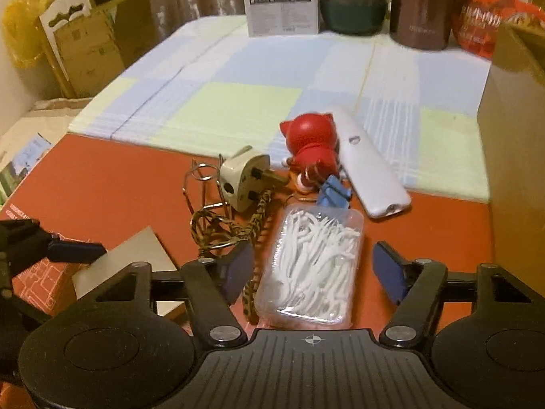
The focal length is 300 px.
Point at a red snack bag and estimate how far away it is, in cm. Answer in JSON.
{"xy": [481, 11], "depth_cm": 40.5}
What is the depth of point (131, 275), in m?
0.08
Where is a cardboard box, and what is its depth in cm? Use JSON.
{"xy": [100, 45], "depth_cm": 84.3}
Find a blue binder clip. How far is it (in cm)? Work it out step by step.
Position in the image: (334, 195)
Endpoints: (320, 188), (351, 196)
Span in the image = sqrt((351 - 320)**2 + (196 - 188)**2) = 32 px
Actual span ~ 2.6 cm
Depth = focal length * actual span / span in the image = 300 * 2.6 / 32 = 24.4 cm
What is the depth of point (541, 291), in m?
0.11
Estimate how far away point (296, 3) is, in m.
0.46
